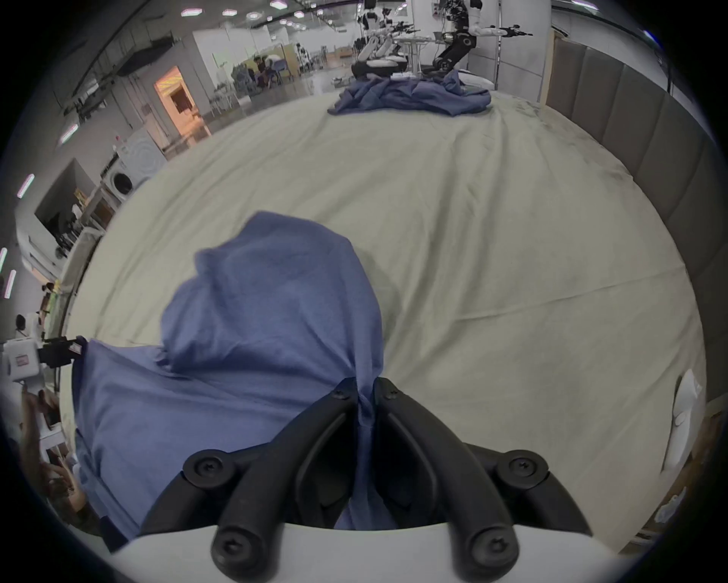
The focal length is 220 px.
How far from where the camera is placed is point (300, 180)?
0.751 ft

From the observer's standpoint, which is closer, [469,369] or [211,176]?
[469,369]

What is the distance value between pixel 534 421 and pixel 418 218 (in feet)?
0.593

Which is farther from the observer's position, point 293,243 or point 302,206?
point 302,206

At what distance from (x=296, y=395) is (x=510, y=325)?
0.147 metres

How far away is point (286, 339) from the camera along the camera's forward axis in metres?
0.126

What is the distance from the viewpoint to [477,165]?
20.8cm

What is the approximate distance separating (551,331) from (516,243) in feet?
0.262

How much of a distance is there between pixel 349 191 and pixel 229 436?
0.233 metres

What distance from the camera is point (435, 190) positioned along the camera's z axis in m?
0.191

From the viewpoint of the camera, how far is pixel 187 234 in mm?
225

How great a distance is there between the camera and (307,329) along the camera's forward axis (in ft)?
0.418

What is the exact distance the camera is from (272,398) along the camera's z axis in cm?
11.6

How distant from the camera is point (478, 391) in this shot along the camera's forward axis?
111 millimetres

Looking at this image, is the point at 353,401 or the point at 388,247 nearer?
the point at 353,401

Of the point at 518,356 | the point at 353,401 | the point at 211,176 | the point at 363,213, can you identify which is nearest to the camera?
the point at 353,401

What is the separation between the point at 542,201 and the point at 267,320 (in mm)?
293

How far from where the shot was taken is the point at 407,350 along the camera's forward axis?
12.9 centimetres

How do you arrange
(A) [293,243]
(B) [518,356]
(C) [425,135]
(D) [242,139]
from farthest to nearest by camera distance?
1. (D) [242,139]
2. (C) [425,135]
3. (A) [293,243]
4. (B) [518,356]

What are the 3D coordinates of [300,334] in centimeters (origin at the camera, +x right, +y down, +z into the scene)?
(-3.9, 2.6, 12.7)

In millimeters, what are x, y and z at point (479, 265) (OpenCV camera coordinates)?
(88, -20, 149)

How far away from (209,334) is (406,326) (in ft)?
0.460

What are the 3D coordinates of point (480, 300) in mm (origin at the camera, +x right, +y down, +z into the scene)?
(81, 6, 137)
